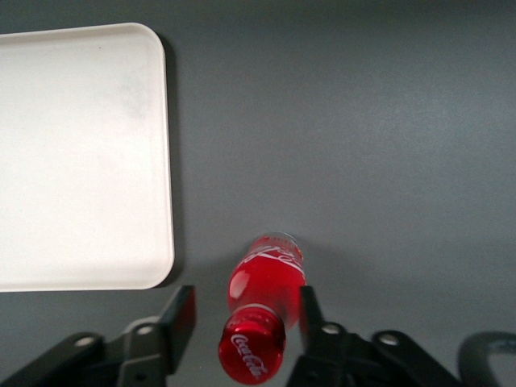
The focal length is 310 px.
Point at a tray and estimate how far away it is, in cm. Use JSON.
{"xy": [86, 209], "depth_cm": 32.4}
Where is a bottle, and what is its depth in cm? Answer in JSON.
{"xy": [266, 281], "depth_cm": 17.3}
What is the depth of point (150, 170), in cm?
31.8
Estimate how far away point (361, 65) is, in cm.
30.1
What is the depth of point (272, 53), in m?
0.307
